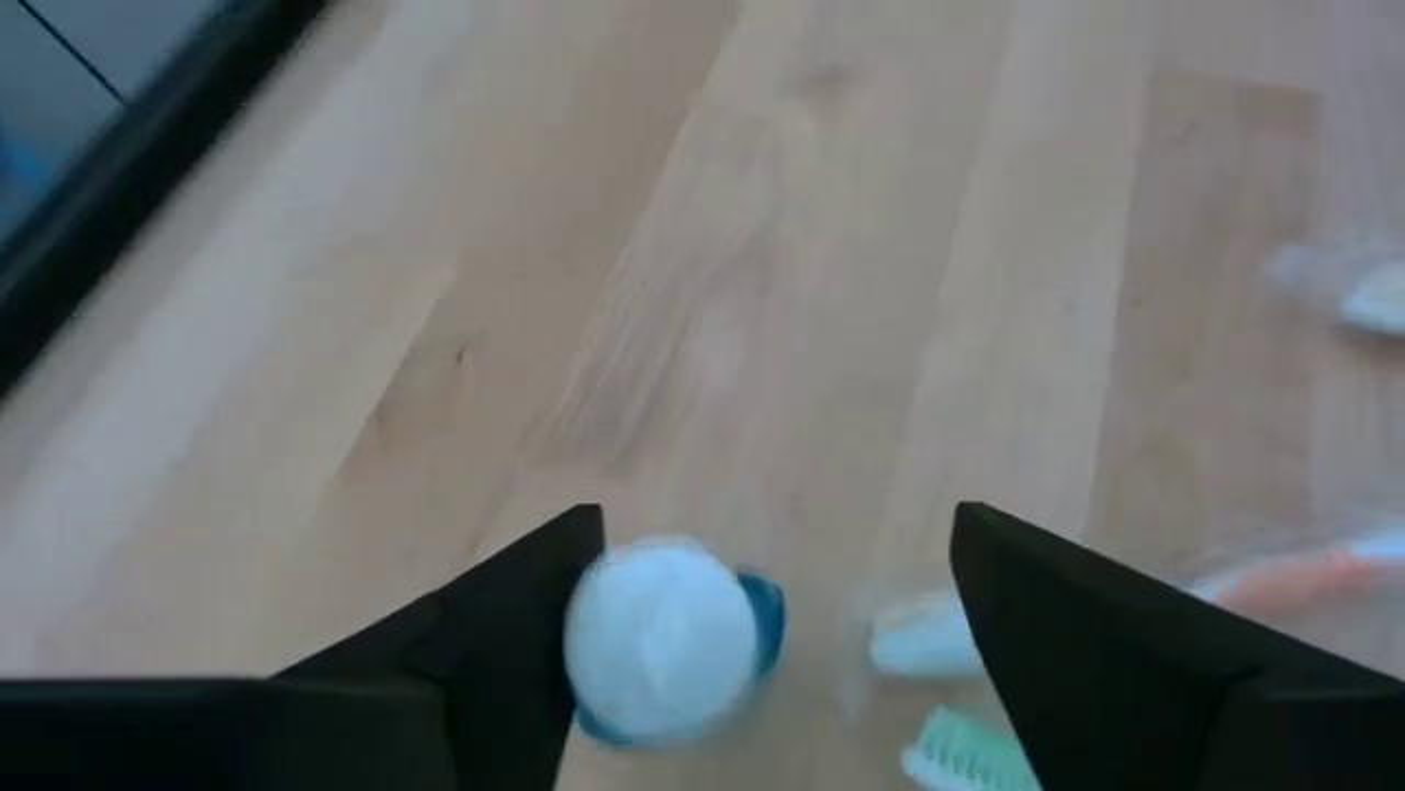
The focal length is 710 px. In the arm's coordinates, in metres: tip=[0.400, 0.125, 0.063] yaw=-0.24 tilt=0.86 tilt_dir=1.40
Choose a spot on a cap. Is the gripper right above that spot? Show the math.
Cap: at (657, 640)
Spot straight below the gripper: (774, 618)
Offset right in the picture ≈ -0.013 m
Offset up in the picture ≈ -0.021 m
Picture right, in the arm's axes = (cos(yaw), sin(yaw)) = (cos(-0.24), sin(-0.24)) = (0.971, -0.238)
Picture up, in the arm's axes = (-sin(yaw), cos(yaw)) = (0.238, 0.971)
Move = offset right × picture right + offset up × picture up = -0.013 × (0.971, -0.238) + (-0.021) × (0.238, 0.971) = (-0.018, -0.017) m
New position = tip + move = (0.400, 0.125) + (-0.018, -0.017) = (0.382, 0.108) m
Length of the move = √((-0.018)² + (-0.017)²) = 0.025 m
Lined up (within 0.02 m)? 0.025 ≥ 0.02, so no
